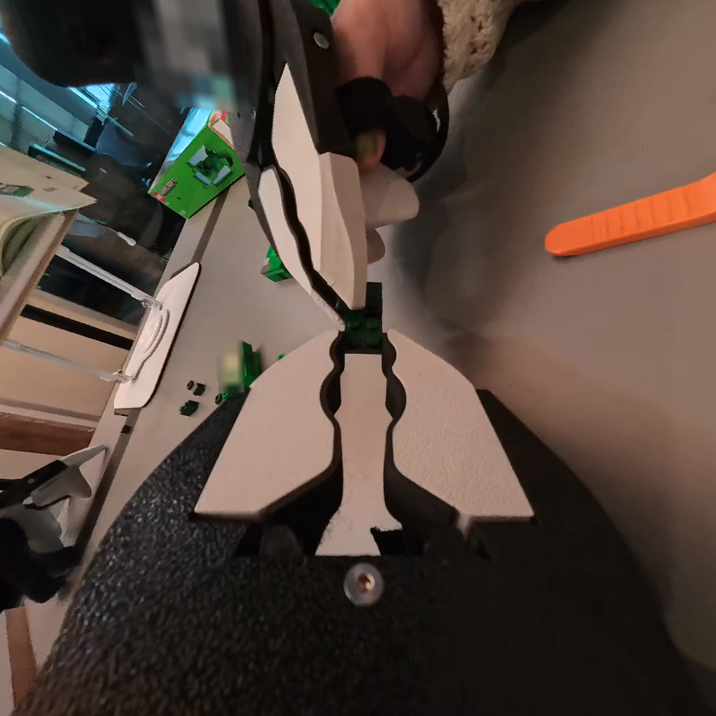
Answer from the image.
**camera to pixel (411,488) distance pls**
2.7 inches

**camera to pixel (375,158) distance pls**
5.2 inches

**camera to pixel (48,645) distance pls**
13.9 inches

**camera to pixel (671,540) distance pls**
3.7 inches

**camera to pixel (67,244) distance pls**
125.9 inches

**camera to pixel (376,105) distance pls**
5.2 inches

